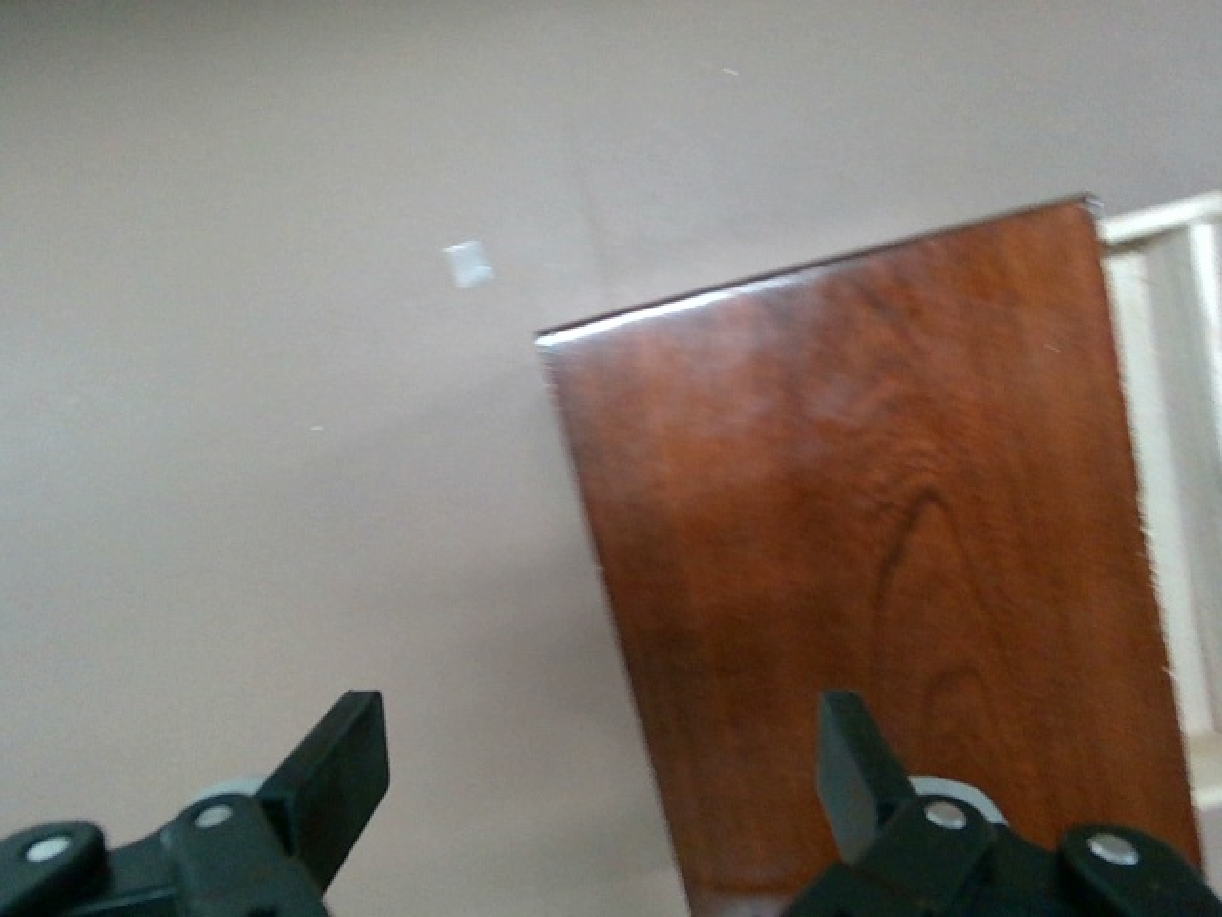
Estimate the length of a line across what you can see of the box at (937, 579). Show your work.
Physical size ~ 24.9 cm
Edges: (626, 658), (1141, 529)
Apparent size = sqrt((1141 - 626)**2 + (658 - 529)**2) = 531 px
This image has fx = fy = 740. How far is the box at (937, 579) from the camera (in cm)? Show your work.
Distance = focal length * physical size / apparent size = 740 * 24.9 / 531 = 34.7 cm
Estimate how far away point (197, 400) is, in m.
0.548
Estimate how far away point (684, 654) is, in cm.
35.2
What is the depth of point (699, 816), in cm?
36.2
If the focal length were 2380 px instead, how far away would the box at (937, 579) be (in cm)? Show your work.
Distance = focal length * physical size / apparent size = 2380 * 24.9 / 531 = 111.6 cm
